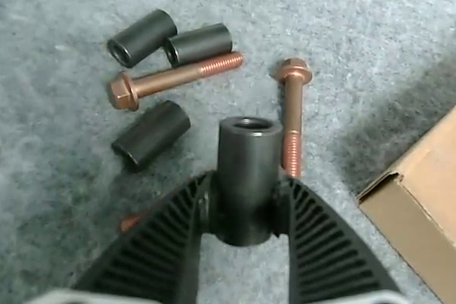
the black cylindrical plastic sleeve @ (136, 42) width	0.7 in.
the black cylindrical plastic sleeve @ (136, 42) length	1.4 in.
